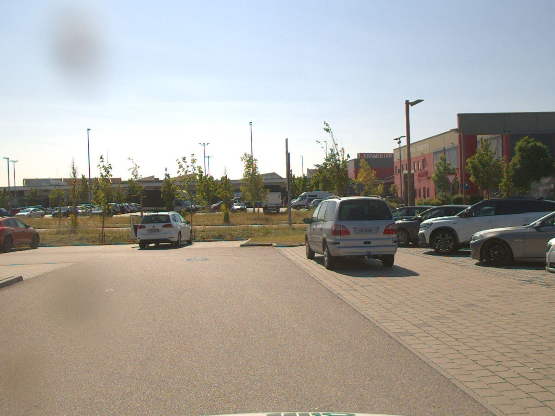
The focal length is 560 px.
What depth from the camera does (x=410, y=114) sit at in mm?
26100

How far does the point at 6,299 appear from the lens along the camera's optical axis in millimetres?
9307

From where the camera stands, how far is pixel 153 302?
893cm

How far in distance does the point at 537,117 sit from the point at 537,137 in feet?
7.99

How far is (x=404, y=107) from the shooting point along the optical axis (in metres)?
26.1

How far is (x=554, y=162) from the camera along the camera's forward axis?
2877 inches

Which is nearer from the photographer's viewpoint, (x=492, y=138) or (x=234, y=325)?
(x=234, y=325)

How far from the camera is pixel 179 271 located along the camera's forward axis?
13.4 meters

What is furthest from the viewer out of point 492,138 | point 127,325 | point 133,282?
point 492,138

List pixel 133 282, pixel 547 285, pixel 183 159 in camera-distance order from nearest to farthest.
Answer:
pixel 547 285, pixel 133 282, pixel 183 159

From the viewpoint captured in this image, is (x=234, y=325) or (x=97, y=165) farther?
(x=97, y=165)

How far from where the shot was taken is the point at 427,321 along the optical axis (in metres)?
7.51

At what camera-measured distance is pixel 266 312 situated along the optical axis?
8177 mm

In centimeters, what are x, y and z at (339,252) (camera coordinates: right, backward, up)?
(149, -1340, -103)

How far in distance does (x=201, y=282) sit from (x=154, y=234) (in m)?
12.3

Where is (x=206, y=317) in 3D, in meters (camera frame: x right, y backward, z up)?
(-0.98, -7.79, -1.44)

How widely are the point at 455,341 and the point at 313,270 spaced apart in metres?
7.49

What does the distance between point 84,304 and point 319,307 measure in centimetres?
371

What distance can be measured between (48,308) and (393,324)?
5.13 m

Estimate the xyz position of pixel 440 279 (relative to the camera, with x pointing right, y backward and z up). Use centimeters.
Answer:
(339, -1169, -142)

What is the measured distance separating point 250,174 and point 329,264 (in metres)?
47.8

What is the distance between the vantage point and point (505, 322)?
725cm

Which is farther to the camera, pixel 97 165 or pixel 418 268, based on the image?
pixel 97 165
